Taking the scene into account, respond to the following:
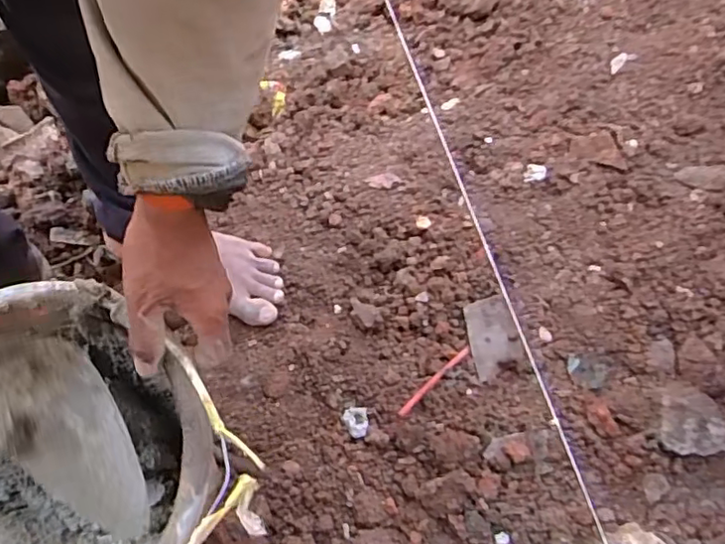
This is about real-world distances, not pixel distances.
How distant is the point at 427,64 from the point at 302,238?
0.373m

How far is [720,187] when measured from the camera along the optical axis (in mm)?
807

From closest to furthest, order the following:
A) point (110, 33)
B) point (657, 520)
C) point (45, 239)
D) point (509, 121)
point (110, 33) < point (657, 520) < point (45, 239) < point (509, 121)

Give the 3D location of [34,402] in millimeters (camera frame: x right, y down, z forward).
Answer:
(-214, 84, 361)

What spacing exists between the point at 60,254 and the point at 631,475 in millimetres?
668

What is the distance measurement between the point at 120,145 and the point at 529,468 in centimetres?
49.0

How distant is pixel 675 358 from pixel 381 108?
20.05 inches

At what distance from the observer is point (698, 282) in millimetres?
744

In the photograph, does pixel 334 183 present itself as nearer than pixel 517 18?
Yes

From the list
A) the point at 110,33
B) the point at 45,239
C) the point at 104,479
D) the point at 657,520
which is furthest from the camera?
the point at 45,239

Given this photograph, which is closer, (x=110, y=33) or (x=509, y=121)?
(x=110, y=33)

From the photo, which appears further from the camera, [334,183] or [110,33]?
[334,183]

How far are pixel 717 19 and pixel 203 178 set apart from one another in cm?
83.7

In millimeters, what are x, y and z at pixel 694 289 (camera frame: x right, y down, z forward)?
(373, 24, 738)

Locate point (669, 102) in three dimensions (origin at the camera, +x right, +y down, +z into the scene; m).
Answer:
(0.398, -0.218, 0.873)

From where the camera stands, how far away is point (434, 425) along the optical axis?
0.642m

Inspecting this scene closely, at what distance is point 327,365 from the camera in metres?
0.653

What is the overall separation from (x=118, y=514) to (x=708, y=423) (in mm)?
571

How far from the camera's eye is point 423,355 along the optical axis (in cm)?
68.8

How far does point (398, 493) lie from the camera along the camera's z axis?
1.940 ft

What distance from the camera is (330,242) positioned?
767 mm

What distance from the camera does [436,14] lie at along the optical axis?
972 mm

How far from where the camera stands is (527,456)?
60.6 cm
